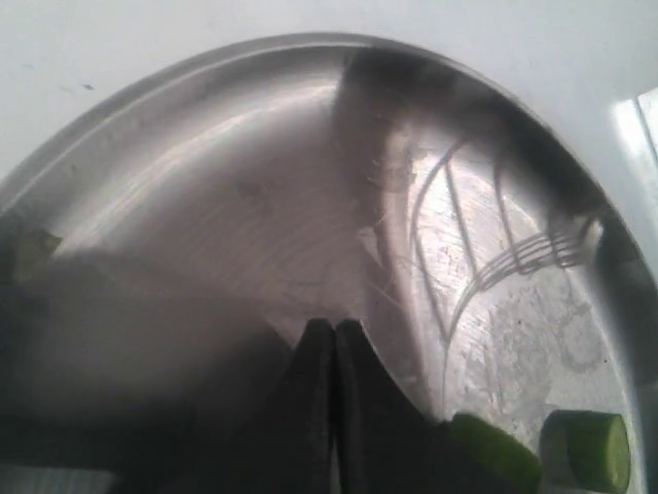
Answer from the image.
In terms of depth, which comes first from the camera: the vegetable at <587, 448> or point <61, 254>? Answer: point <61, 254>
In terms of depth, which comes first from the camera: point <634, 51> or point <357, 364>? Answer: point <357, 364>
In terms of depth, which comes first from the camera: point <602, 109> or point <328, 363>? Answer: point <328, 363>
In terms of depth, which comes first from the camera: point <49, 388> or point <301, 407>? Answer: point <301, 407>
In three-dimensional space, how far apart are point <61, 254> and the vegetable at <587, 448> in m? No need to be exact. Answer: ~0.17 metres
